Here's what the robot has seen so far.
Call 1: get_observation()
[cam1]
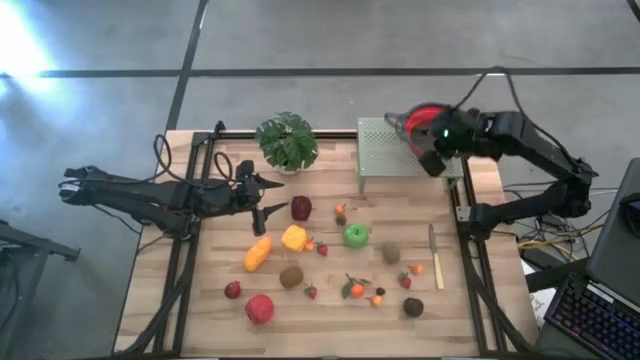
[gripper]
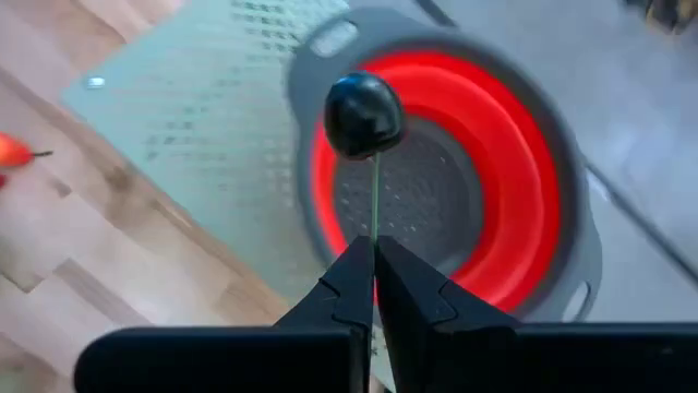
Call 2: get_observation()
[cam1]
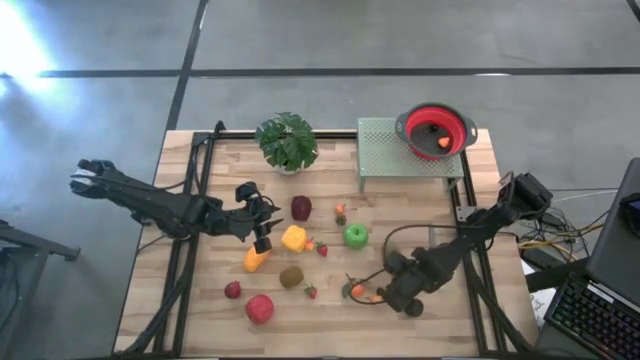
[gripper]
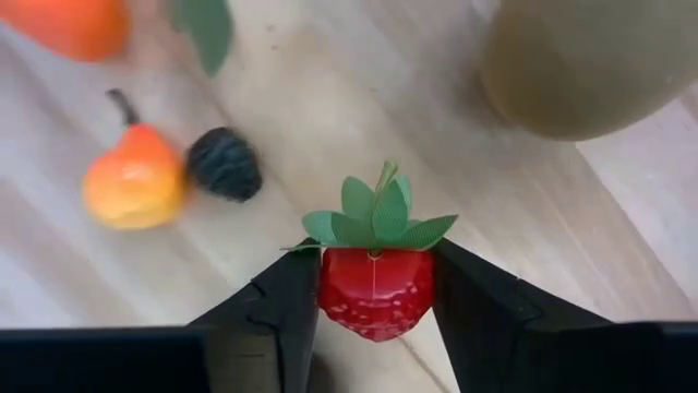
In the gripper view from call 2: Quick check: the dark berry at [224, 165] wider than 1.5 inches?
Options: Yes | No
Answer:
No
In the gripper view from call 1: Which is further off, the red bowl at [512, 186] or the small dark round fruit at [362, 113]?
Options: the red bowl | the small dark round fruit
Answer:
the red bowl
